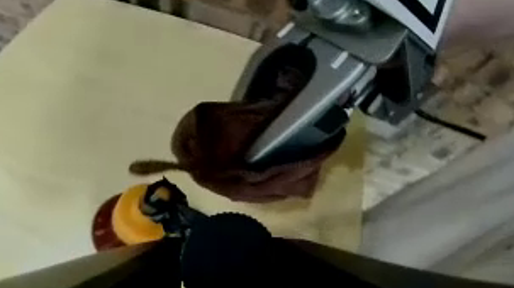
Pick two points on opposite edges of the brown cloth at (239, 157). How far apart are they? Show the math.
True span ~ 7.4 cm
Edges: (213, 103), (260, 202)
Span in pixels = sqrt((260 - 213)**2 + (202 - 103)**2) = 110 px
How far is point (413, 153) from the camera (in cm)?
55.1
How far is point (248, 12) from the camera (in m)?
0.396
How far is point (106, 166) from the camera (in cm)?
28.8
